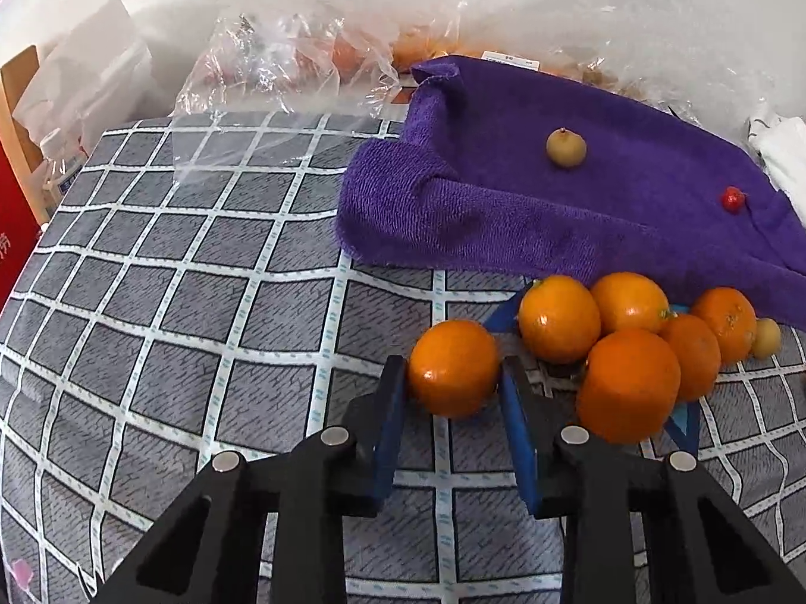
<question>If a hand at the photo's centre reaches for the checked cloth at (179, 289), does it go left or right?
Options: left | right</question>
<answer>left</answer>
<question>So that the arms' paths don't cross, which object should the right-hand arm in the image handle, the orange at (454, 368) or the small red fruit at (733, 198)?
Options: the small red fruit | the orange</question>
<answer>the small red fruit</answer>
<question>Would it be false to say the small red fruit at (733, 198) is to the right of the orange at (454, 368) from the camera's view?
Options: no | yes</question>
<answer>no</answer>
<question>If this picture were projected onto a translucent screen, which side would the purple towel at (578, 212) be on for someone watching from behind it: left or right?
Options: right | left</question>
<answer>left</answer>
<question>A rangefinder aimed at the orange at (454, 368) accidentally measured the small red fruit at (733, 198) instead. Is the resulting reading for the orange at (454, 368) too high or too low?
Options: too high | too low</question>
<answer>too high</answer>
<question>Placing a thin print of this photo face down on a lightbox and looking down through the paper, which side would the checked cloth at (179, 289) appear on: left or right?
Options: right | left</question>
<answer>right</answer>
